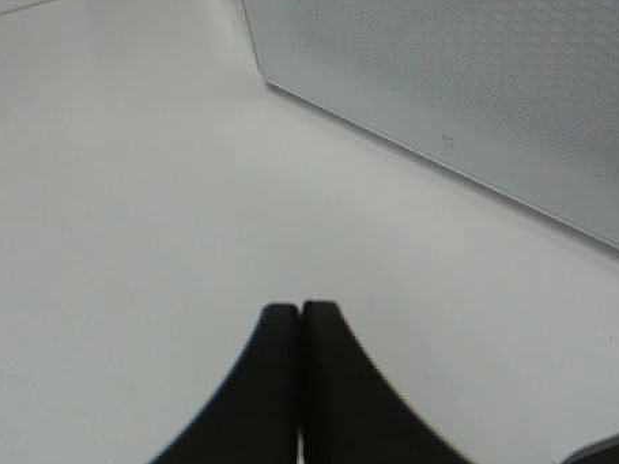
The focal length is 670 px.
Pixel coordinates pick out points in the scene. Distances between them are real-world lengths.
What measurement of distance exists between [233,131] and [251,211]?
86 mm

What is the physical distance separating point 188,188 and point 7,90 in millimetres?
235

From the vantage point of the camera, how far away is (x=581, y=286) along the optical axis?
1.321 ft

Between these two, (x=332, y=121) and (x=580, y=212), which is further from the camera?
(x=332, y=121)

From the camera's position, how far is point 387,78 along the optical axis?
0.436 meters

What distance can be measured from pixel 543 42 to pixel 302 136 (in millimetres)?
221

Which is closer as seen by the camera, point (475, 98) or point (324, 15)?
point (475, 98)

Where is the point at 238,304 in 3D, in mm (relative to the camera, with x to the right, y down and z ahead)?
(-45, 45, 430)

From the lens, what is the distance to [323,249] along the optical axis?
44.6 centimetres

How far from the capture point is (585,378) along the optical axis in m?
0.371

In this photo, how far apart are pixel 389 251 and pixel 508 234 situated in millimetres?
75

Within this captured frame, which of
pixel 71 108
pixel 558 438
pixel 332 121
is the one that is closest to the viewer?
pixel 558 438

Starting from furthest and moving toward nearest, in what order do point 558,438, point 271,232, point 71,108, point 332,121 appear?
point 71,108
point 332,121
point 271,232
point 558,438

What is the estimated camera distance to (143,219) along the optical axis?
1.591 ft

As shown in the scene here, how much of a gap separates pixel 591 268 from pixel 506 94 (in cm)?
12.0

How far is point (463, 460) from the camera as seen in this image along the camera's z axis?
0.239 ft

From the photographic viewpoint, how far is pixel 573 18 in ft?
1.009

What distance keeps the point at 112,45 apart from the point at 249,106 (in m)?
0.177

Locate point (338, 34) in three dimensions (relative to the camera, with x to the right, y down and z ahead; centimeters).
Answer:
(1.9, -13.3, 44.3)

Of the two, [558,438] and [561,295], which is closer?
[558,438]

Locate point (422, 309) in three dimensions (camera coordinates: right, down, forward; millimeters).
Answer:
(67, 46, 409)

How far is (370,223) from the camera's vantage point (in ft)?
1.484

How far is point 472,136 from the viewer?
42.0 cm
